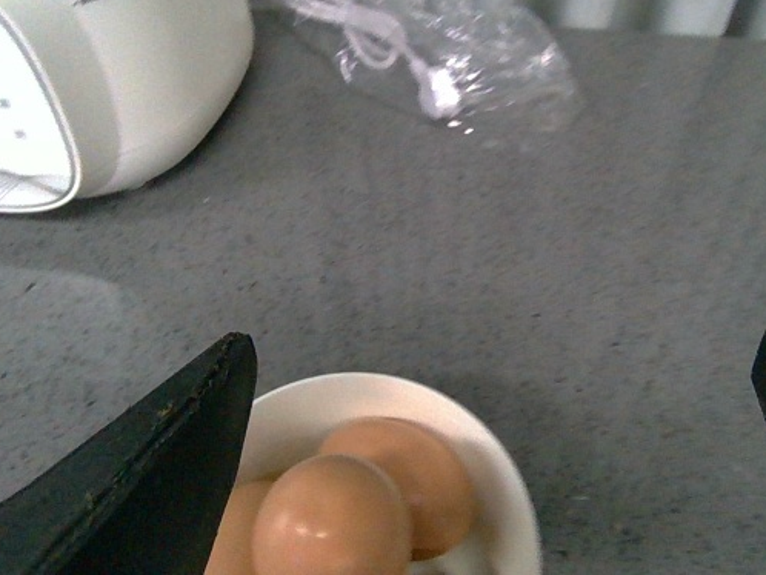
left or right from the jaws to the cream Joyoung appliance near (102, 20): left
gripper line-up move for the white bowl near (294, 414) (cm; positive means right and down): -6.1, +9.9
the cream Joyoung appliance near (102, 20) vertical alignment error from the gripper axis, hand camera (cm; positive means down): -0.8
